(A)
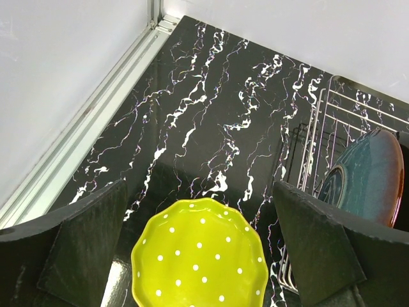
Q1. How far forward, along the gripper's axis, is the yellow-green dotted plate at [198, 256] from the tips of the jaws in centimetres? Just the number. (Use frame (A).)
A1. 4.2

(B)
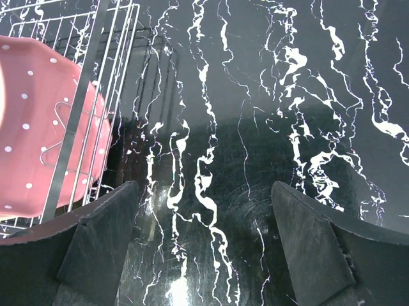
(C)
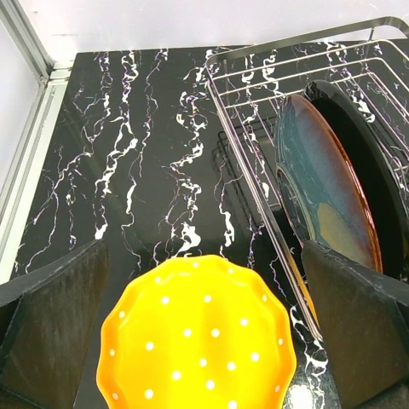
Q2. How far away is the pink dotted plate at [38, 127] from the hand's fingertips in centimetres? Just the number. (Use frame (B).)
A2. 22.0

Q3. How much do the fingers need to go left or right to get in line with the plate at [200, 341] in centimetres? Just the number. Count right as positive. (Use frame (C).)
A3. -1.2

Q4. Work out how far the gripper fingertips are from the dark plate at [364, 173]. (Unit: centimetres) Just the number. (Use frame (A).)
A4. 24.1

